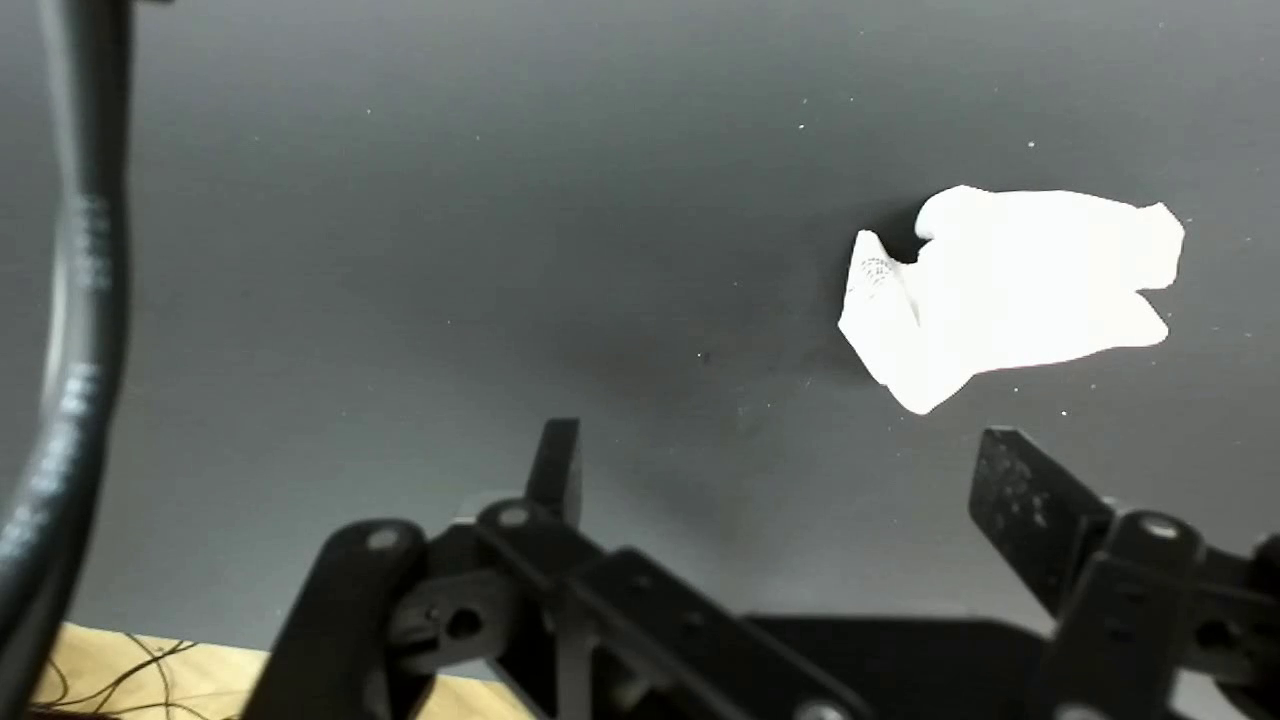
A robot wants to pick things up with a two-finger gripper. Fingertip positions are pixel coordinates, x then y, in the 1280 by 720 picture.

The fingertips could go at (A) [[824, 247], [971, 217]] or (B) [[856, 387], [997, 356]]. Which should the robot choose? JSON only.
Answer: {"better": "B", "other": "slips"}

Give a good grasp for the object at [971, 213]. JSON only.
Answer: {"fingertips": [[847, 389], [993, 301]]}

